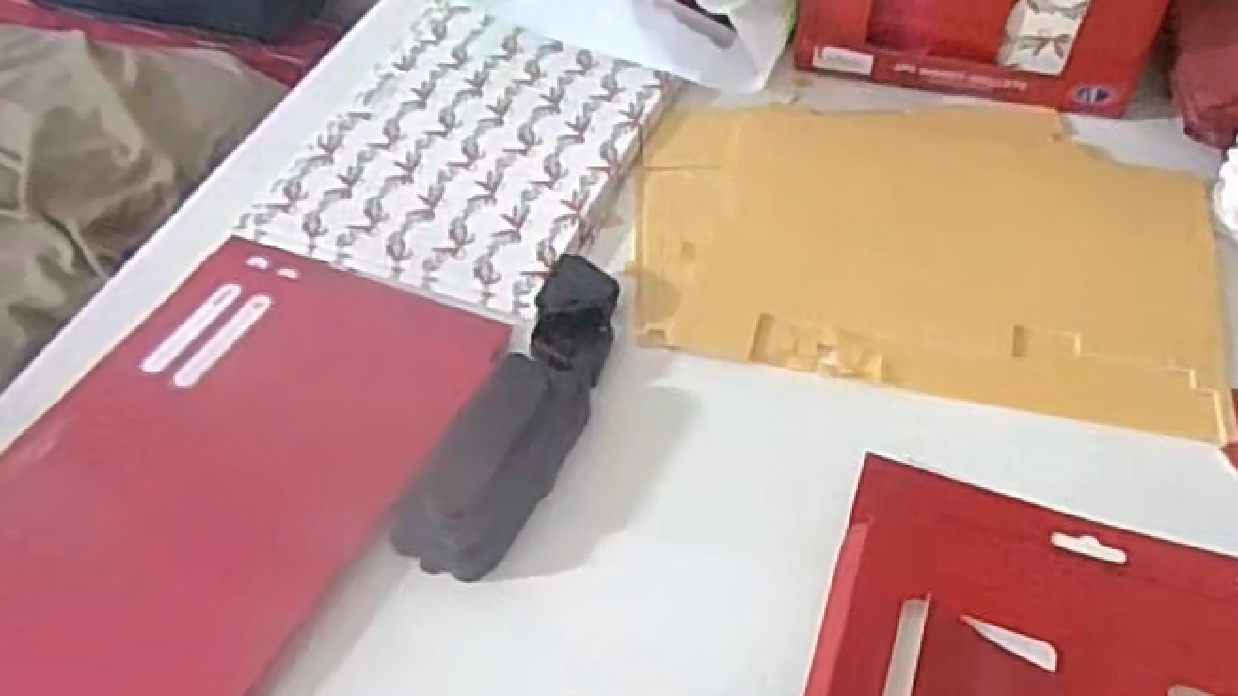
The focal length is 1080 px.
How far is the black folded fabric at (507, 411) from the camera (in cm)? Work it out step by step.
Endpoints: (612, 278), (421, 570)
Real size: about 16.0 cm
Apparent size = sqrt((612 - 421)^2 + (570 - 278)^2) = 349 px
Depth = focal length * real size / apparent size = 1080 * 16.0 / 349 = 49.5 cm
